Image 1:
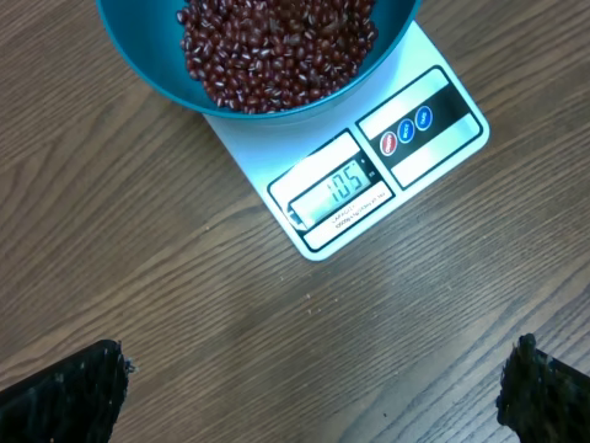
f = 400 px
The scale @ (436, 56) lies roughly twenty-four centimetres from the fingertips.
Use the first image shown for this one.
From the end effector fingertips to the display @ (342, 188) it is eighteen centimetres.
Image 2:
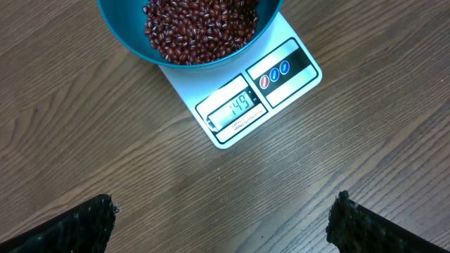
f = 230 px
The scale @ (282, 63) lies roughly twenty-one centimetres from the fingertips.
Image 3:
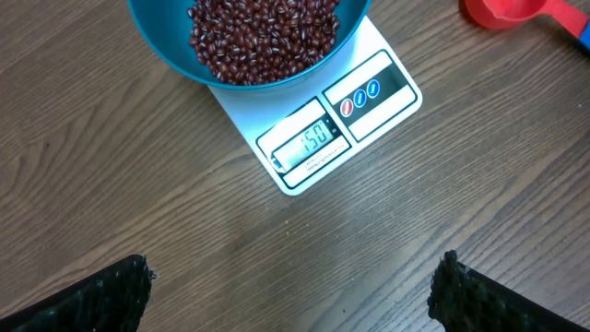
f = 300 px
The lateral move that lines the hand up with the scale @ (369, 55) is seven centimetres to the right.
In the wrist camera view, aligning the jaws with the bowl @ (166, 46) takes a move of nine centimetres to the left and six centimetres up.
